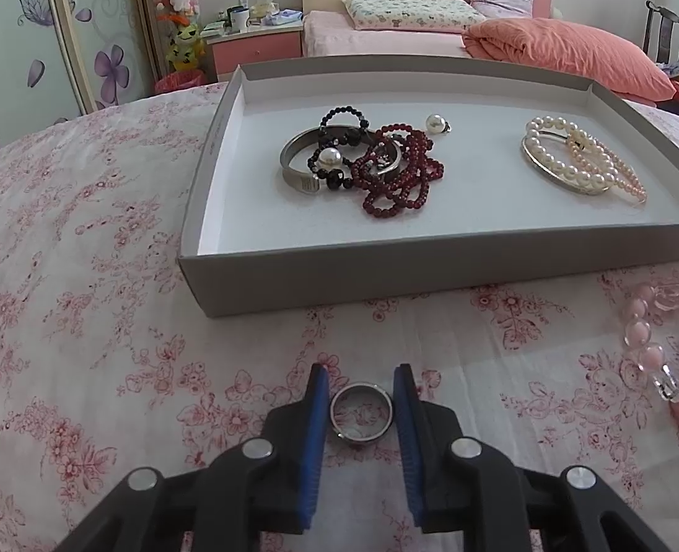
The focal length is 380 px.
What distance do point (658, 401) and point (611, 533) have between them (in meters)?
0.103

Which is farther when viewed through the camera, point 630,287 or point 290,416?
point 630,287

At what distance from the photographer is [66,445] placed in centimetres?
10.8

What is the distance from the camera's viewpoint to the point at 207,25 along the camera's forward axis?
1569 mm

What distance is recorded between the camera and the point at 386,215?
180mm

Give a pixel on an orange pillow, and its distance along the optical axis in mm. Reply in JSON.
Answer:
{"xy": [568, 51], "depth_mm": 863}

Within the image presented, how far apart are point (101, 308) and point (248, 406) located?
89mm

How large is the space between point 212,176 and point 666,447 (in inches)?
9.34

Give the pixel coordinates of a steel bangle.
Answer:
[293, 148]

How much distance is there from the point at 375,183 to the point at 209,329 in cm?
10.6

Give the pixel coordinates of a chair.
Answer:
(666, 32)

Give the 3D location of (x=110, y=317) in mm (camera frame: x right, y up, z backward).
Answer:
(-102, -18, -147)

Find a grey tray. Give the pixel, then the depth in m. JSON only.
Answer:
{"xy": [450, 268], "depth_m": 0.137}

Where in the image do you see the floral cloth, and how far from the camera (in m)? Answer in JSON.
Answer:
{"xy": [54, 376], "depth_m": 0.127}

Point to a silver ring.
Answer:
(362, 421)

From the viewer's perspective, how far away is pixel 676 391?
0.112 m

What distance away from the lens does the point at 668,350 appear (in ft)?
0.411

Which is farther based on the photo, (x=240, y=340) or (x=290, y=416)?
(x=240, y=340)

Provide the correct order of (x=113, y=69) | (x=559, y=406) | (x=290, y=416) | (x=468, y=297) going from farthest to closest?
1. (x=113, y=69)
2. (x=468, y=297)
3. (x=559, y=406)
4. (x=290, y=416)

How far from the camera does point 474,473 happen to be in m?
0.067

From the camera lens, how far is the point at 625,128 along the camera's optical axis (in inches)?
9.61

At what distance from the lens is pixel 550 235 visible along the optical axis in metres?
0.128

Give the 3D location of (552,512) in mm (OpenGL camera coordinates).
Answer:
(44, -50, -59)
